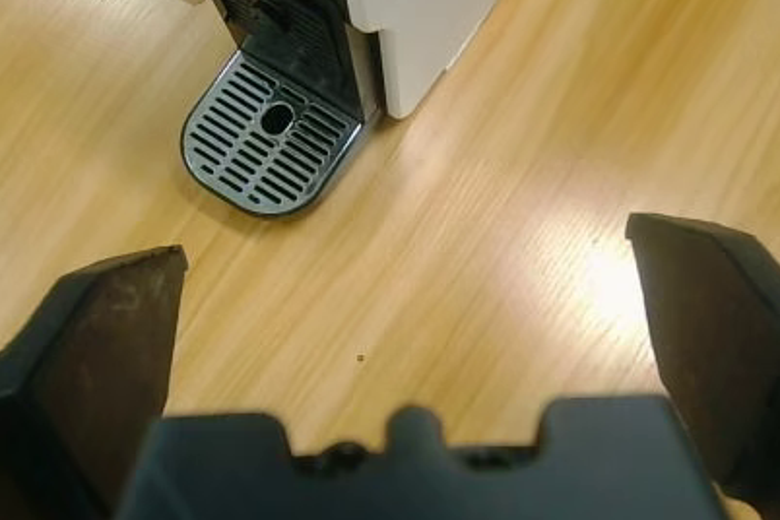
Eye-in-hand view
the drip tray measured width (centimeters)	8.5
